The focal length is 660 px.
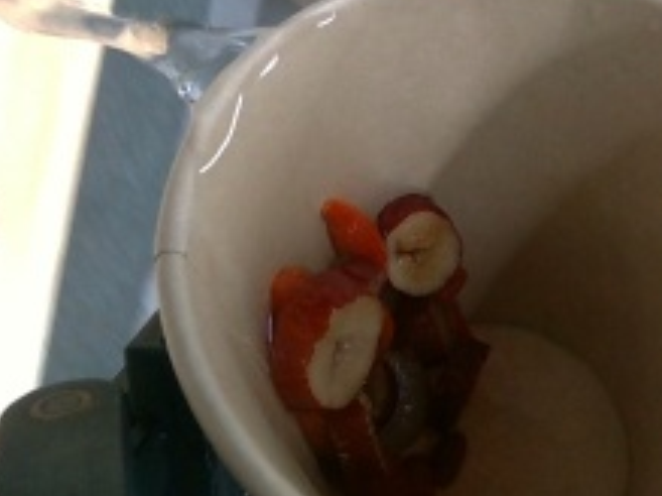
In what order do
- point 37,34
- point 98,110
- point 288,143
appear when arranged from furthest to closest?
1. point 98,110
2. point 37,34
3. point 288,143

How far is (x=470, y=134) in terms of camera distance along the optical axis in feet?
0.37

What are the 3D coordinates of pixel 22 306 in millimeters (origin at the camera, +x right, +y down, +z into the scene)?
(-200, 38, 467)

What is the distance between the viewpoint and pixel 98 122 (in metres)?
1.32

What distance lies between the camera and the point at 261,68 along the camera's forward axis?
8.3cm

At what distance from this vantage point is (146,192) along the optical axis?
150.2 centimetres

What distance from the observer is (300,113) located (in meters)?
0.09

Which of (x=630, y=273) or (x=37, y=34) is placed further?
(x=37, y=34)

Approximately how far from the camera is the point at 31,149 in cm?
43.9

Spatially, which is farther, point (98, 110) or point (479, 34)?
point (98, 110)

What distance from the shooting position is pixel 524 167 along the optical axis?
11.9 cm

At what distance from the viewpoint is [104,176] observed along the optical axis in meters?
1.38

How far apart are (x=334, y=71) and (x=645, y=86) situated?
0.05 m

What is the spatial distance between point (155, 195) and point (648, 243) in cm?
149.7

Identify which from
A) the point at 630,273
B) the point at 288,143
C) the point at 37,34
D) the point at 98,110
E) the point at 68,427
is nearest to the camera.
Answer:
the point at 68,427

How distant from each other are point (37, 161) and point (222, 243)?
40.7 cm

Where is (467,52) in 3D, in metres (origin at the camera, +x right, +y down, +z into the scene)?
(0.021, -0.030, 0.097)

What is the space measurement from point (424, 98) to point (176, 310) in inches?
2.18

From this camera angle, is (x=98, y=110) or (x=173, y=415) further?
(x=98, y=110)

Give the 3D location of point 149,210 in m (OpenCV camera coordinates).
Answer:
(-0.394, -0.086, 1.532)

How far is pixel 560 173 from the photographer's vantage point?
11.6 centimetres

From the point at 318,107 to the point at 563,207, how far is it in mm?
56
